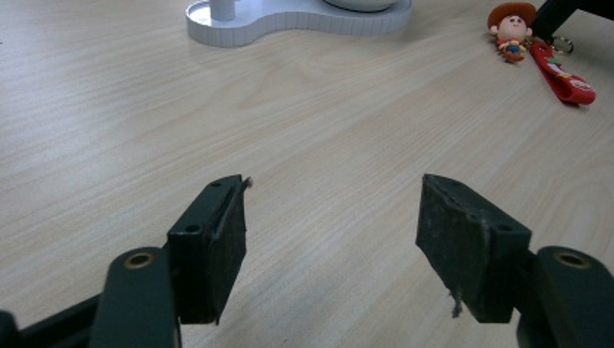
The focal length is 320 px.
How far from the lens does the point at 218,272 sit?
7.4 centimetres

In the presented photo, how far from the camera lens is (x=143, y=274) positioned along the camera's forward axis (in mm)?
61

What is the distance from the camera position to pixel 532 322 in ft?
0.20

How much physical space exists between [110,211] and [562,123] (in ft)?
0.98

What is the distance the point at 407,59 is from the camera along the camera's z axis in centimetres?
27.4

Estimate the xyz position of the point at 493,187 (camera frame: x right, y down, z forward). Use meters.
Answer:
(0.105, 0.008, 0.178)

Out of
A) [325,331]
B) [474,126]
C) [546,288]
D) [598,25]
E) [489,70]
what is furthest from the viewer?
[598,25]

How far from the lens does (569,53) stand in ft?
1.07

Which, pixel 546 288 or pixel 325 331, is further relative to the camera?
pixel 325 331

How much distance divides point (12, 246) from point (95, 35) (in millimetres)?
180

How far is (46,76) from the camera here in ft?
0.64

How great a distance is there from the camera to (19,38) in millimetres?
220

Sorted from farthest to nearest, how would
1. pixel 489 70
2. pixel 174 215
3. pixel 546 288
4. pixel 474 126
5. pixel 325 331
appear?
pixel 489 70 → pixel 474 126 → pixel 174 215 → pixel 325 331 → pixel 546 288

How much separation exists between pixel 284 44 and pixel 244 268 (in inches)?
7.83

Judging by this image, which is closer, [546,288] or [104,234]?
[546,288]

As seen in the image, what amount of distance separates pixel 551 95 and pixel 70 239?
34.2 cm

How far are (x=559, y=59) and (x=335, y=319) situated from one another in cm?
35.1

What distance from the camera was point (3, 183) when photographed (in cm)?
14.0

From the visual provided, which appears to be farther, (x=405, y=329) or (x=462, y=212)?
(x=405, y=329)

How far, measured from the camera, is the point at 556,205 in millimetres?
175

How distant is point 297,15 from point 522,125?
0.659 ft

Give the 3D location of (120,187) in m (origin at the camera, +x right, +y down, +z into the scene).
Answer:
(-0.086, 0.006, 0.146)

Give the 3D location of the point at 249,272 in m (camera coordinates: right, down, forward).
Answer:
(-0.023, 0.039, 0.127)
